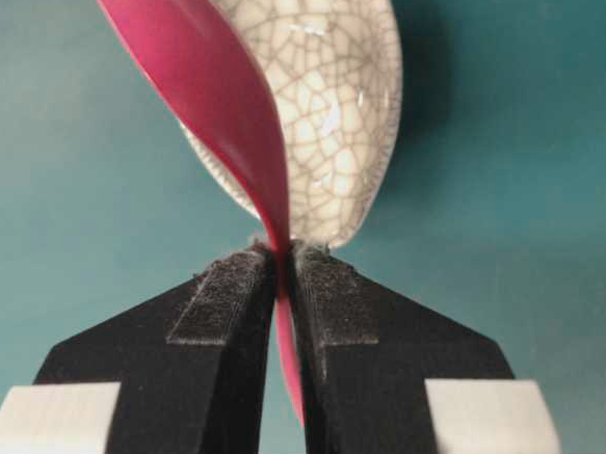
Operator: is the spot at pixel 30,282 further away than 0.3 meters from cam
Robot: Nope.
